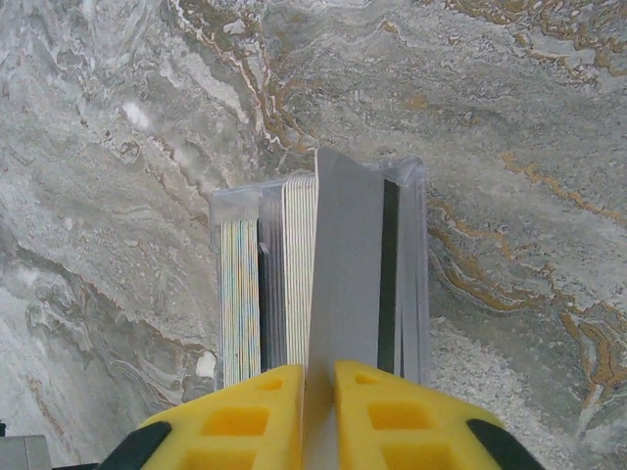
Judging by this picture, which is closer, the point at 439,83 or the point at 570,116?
the point at 570,116

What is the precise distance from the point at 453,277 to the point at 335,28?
13.4 cm

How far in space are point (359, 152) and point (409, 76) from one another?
0.040m

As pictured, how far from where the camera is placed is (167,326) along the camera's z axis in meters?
0.252

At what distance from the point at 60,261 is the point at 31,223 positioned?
2.23 inches

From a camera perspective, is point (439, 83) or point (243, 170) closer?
point (439, 83)

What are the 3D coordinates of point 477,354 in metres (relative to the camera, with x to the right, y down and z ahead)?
(0.068, 0.050, 0.159)

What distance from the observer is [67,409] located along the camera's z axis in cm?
31.2

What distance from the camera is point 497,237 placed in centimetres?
15.5

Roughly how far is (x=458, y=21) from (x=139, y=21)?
219mm

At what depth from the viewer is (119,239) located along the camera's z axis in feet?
0.908

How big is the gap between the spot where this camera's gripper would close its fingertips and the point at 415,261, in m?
0.088

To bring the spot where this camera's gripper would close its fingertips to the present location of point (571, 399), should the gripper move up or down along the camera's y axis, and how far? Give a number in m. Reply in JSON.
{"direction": "down", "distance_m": 0.027}

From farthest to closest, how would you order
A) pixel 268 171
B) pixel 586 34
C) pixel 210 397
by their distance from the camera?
1. pixel 268 171
2. pixel 586 34
3. pixel 210 397

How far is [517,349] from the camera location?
151 mm

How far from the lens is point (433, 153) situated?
16.7cm

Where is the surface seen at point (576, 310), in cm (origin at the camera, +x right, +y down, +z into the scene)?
(9.8, 2.8, 14.2)

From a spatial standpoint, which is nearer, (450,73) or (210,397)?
(210,397)

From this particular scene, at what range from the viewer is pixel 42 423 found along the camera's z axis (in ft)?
1.085

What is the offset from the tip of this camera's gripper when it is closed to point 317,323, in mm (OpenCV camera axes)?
(0, -14, 2)

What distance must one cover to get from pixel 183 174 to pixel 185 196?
14mm

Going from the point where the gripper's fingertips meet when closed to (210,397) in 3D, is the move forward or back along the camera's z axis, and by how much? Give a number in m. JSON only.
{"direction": "back", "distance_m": 0.020}

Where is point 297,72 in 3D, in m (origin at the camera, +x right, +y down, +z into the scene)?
(-0.009, -0.086, 0.202)

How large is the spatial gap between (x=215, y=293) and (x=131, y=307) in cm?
8.1

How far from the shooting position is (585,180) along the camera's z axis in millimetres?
140

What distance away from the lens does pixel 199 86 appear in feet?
0.777

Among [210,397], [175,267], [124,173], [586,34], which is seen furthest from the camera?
[124,173]
